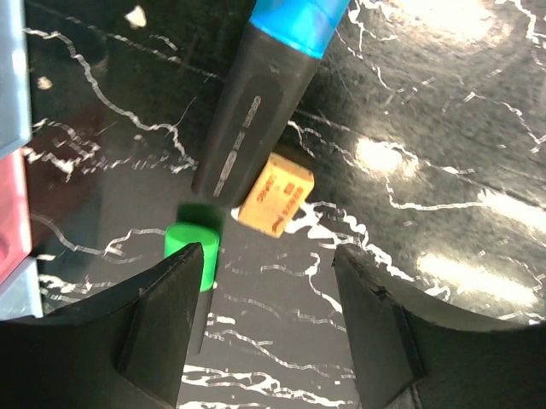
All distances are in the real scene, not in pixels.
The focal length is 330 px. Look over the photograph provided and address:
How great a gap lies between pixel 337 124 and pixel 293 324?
0.436 feet

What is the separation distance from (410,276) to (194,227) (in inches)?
4.74

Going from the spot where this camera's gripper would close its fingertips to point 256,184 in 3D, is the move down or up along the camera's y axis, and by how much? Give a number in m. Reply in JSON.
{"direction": "up", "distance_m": 0.029}

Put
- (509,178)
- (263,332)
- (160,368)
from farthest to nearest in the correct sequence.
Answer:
(263,332), (509,178), (160,368)

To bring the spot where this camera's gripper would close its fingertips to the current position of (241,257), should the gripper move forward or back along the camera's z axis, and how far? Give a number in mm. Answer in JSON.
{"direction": "forward", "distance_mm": 32}

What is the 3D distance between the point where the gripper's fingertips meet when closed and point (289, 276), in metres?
0.044

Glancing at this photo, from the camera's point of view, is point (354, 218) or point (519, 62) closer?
point (519, 62)

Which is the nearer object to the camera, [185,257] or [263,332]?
[185,257]

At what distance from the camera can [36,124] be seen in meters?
0.142

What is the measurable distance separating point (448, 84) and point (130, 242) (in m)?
0.166

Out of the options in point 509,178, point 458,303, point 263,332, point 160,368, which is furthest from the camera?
point 263,332

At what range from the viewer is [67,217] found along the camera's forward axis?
0.170 metres

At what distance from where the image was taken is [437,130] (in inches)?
5.38

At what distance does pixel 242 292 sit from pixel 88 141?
4.49 inches

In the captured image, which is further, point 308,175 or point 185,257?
point 308,175

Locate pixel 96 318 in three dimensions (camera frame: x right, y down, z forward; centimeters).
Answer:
(-3.5, 2.2, 6.4)

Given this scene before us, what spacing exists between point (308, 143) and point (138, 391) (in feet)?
0.349

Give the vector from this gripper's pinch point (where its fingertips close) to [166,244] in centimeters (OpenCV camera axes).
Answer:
(-5.1, -0.1, 1.5)

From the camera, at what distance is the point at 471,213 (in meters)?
0.159

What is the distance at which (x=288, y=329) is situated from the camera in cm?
21.5

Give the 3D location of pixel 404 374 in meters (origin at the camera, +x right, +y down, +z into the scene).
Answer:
(0.029, 0.037, 0.073)

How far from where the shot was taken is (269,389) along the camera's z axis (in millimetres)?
260

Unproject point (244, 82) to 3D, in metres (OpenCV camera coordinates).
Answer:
(-0.010, -0.043, 0.113)

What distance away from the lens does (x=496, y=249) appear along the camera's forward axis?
0.171 meters

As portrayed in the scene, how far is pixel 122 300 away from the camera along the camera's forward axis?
0.081 m

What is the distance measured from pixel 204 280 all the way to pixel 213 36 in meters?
0.116

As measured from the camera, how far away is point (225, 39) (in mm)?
120
